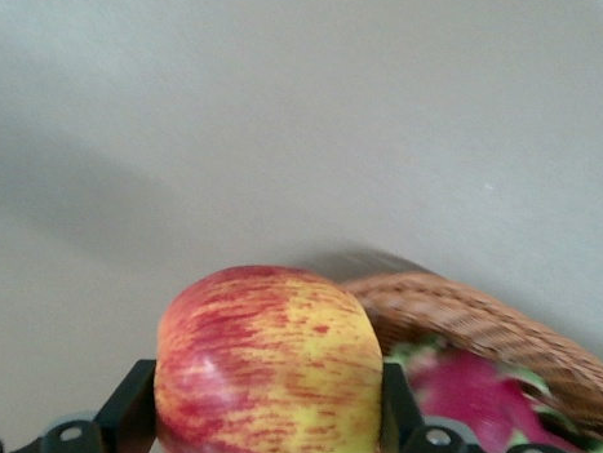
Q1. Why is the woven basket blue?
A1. It's brown, not blue.

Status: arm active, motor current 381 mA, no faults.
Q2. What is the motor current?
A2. The motor current is 381 mA.

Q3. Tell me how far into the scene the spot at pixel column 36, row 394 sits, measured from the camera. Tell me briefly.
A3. 42.3 centimetres, roughly.

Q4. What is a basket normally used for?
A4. Holding or carrying things

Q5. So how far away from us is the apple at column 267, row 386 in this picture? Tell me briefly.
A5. I'd say 12.2 centimetres.

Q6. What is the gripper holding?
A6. The gripper is holding a red and yellow apple.

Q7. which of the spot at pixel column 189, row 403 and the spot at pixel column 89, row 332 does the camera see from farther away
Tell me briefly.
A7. The more distant is the spot at pixel column 89, row 332.

